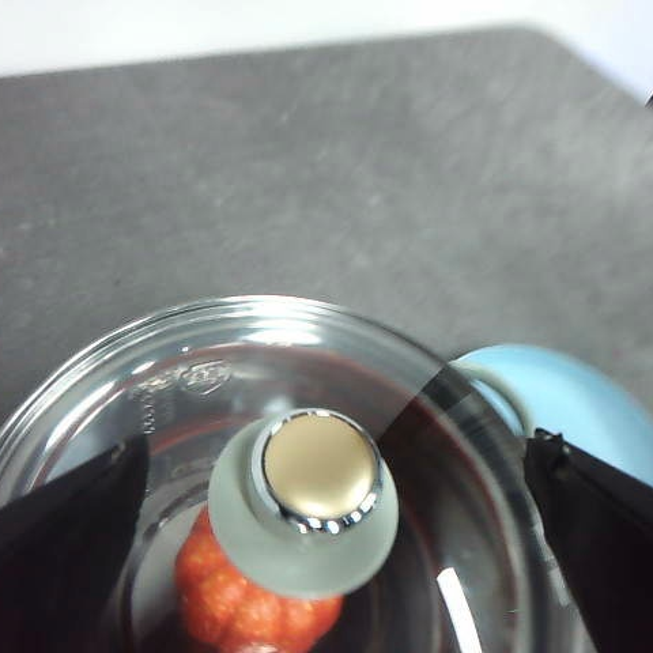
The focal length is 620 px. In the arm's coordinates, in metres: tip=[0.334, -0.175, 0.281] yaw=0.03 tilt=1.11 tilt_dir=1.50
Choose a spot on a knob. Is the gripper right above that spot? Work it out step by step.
Knob: at (305, 502)
Going straight down, the gripper lands at: (265, 639)
Error right in the picture ≈ 0.004 m
Error up in the picture ≈ 0.025 m
Picture right, in the arm's axes = (cos(yaw), sin(yaw)) = (cos(0.03), sin(0.03)) = (1.000, 0.030)
Picture up, in the arm's axes = (-sin(yaw), cos(yaw)) = (-0.030, 1.000)
Move = error right · picture right + error up · picture up = 0.004 · (1.000, 0.030) + 0.025 · (-0.030, 1.000) = (0.003, 0.025) m
New position = tip + move = (0.334, -0.175) + (0.003, 0.025) = (0.337, -0.150) m
Length of the move = √(0.003² + 0.025²) = 0.025 m
Lined up (within 0.02 m)? 0.025 ≥ 0.02, so no
